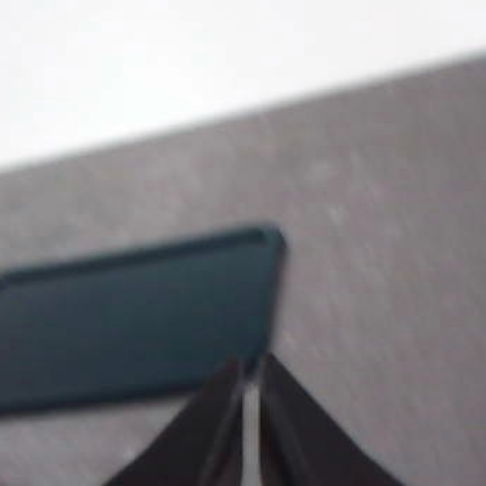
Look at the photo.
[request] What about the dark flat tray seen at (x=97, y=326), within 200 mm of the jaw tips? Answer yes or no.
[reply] No
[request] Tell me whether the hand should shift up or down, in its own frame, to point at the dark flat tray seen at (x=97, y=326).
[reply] Down
